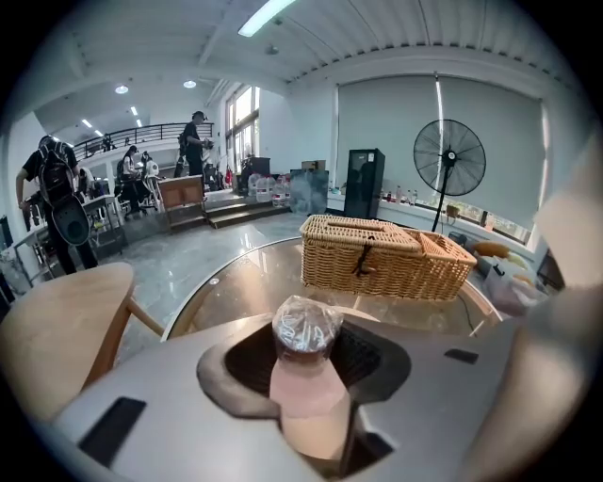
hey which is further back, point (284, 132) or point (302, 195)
point (284, 132)
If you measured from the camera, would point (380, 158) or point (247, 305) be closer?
point (247, 305)
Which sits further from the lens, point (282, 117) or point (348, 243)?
point (282, 117)
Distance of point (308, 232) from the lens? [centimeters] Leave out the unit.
20
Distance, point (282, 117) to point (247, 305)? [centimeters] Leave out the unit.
434
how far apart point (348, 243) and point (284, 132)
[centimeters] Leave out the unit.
405
